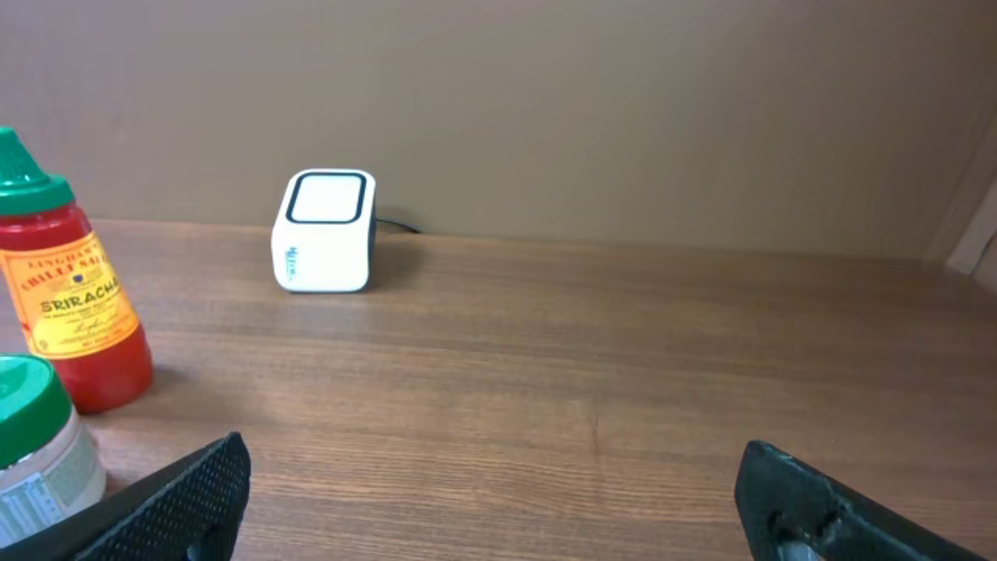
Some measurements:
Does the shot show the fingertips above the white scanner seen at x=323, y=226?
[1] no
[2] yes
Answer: 1
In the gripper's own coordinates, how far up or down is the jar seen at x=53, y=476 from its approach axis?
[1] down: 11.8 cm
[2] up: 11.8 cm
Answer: 1
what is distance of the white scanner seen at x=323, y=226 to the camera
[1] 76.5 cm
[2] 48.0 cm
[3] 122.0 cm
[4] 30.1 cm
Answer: 2
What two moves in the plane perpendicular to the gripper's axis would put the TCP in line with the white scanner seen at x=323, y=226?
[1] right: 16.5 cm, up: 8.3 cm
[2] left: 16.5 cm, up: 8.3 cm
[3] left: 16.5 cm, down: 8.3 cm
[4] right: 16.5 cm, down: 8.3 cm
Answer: 3
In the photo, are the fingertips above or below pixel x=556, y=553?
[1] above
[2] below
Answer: 1
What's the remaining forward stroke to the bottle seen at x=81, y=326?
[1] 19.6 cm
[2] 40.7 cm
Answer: 1
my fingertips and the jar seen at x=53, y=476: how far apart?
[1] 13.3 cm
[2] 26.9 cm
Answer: 2
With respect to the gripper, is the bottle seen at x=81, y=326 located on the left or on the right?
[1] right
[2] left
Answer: 2
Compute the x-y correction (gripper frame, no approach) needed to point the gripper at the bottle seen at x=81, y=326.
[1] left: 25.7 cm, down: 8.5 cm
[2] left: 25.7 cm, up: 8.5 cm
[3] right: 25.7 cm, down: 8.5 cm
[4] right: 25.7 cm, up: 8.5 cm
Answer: 1
